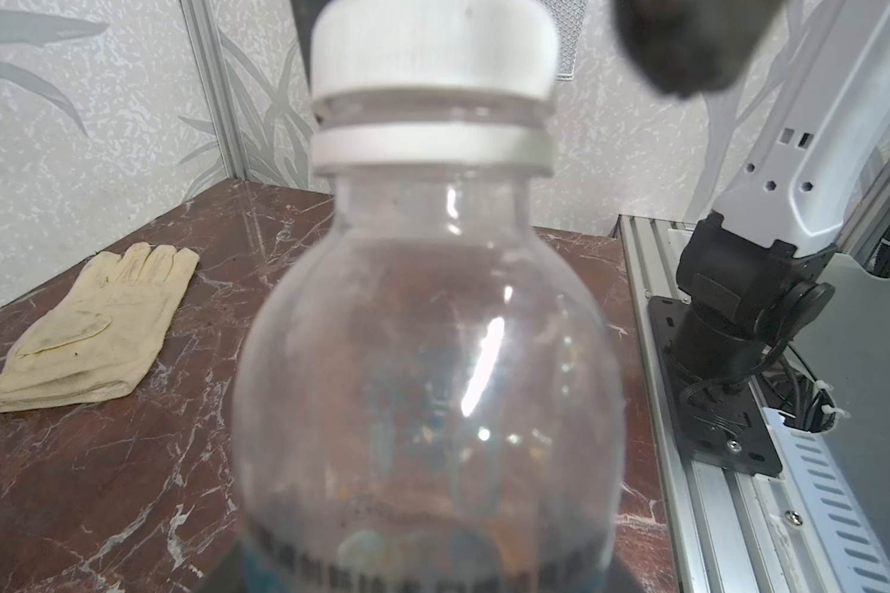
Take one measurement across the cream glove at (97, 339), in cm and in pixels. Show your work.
True size ≈ 22.8 cm
Opposite edges: (36, 408), (178, 250)
Apparent size = √((178 - 36)² + (408 - 250)²) = 212 px
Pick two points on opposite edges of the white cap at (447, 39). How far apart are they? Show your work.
True size ≈ 3.4 cm
Opposite edges: (311, 46), (557, 35)
Apparent size = √((557 - 311)² + (46 - 35)²) = 246 px
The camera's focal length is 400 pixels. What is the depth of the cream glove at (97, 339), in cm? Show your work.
Distance from the camera = focal length · true size / apparent size = 400 · 22.8 / 212 = 43.0 cm
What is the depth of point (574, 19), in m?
0.518
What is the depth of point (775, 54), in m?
0.501
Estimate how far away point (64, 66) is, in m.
0.525
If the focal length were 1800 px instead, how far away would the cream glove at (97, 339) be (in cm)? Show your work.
Distance from the camera = focal length · true size / apparent size = 1800 · 22.8 / 212 = 193.6 cm
